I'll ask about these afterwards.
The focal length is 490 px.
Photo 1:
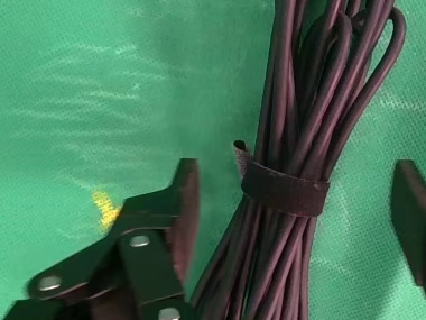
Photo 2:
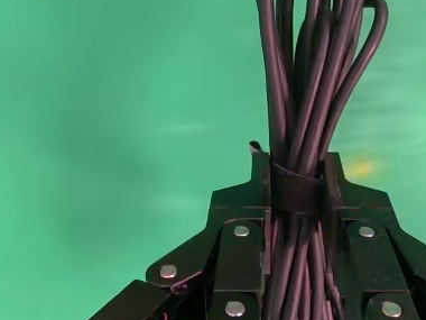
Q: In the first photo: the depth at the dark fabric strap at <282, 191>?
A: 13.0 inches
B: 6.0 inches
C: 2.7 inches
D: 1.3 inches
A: B: 6.0 inches
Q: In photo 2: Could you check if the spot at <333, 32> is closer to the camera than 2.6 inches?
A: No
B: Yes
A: A: No
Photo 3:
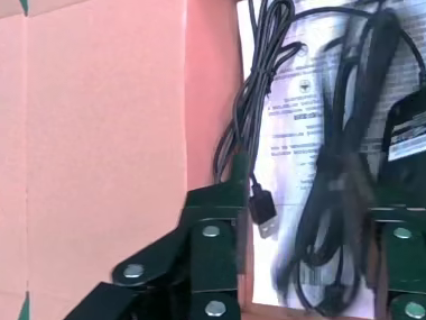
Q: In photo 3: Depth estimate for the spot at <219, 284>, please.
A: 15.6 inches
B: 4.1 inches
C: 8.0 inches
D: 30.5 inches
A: B: 4.1 inches
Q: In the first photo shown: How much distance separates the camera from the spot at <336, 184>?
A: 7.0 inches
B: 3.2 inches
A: A: 7.0 inches
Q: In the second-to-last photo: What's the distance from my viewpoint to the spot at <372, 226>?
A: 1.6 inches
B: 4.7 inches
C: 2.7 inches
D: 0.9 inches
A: B: 4.7 inches
